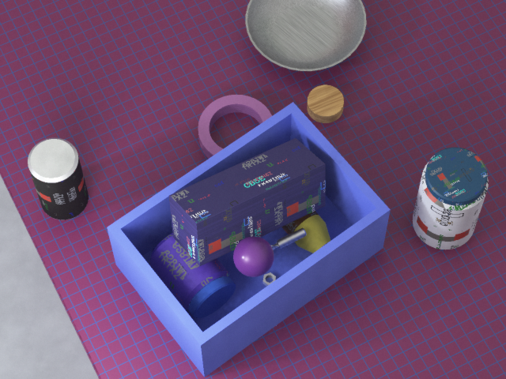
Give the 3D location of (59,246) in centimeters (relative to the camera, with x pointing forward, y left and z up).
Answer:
(185.5, 26.2, -7.8)

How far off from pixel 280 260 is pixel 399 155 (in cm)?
23.3

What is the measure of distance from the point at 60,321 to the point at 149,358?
0.964 meters

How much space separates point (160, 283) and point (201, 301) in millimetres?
71

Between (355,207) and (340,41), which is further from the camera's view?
(340,41)

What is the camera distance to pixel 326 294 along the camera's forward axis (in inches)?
71.71

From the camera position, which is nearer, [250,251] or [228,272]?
[250,251]

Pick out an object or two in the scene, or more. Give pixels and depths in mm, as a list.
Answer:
- jar [191, 278]: 1752 mm
- bowl [306, 31]: 2002 mm

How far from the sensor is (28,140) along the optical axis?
75.92 inches

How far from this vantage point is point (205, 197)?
1720 millimetres

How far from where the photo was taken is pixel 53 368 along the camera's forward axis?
2.670 m

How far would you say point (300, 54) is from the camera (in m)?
1.984

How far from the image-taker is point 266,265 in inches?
67.86

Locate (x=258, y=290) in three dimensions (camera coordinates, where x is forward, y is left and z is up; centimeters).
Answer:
(182.1, -0.7, -13.5)

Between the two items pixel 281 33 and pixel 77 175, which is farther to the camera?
pixel 281 33

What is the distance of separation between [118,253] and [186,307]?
11.3 centimetres

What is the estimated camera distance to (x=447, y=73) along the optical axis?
1972 mm

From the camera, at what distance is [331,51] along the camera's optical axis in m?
1.983
